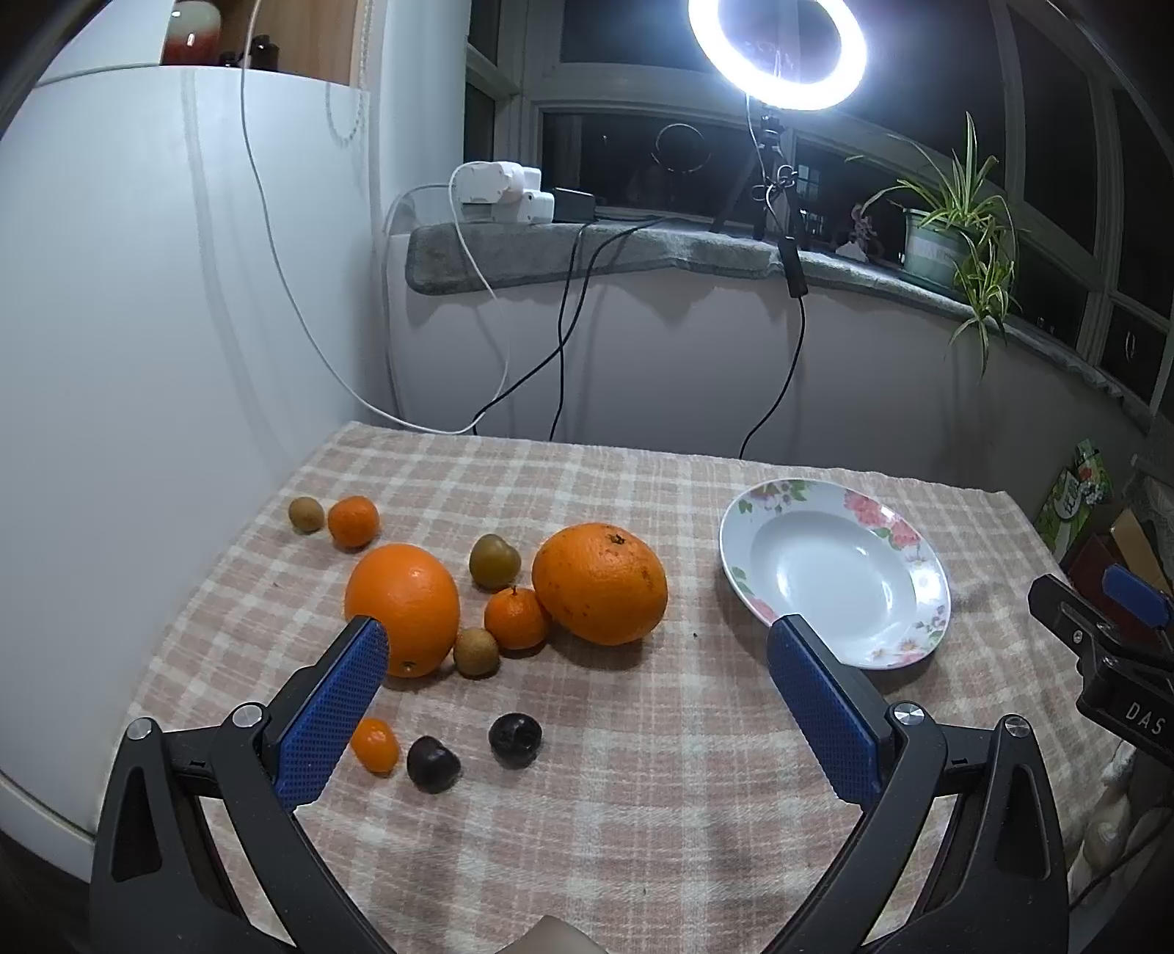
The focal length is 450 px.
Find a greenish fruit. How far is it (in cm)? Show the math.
Pixel: (495, 561)
Edges: (484, 591), (504, 538)
Size in the image = √((504 - 484)² + (591 - 538)²) = 57 px
Actual size ≈ 3.5 cm
Distance from the camera = focal length · actual size / size in the image = 450 · 3.5 / 57 = 27.6 cm
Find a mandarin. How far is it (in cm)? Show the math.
Pixel: (517, 618)
Edges: (497, 592), (536, 653)
Size in the image = √((536 - 497)² + (653 - 592)²) = 72 px
Actual size ≈ 4.0 cm
Distance from the camera = focal length · actual size / size in the image = 450 · 4.0 / 72 = 25.0 cm
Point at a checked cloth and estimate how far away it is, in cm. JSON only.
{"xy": [587, 807], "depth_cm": 16.7}
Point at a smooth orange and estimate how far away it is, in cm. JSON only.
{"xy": [402, 596], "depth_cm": 20.3}
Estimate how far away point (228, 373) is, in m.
0.27
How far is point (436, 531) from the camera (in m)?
0.32
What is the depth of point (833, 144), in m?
0.80
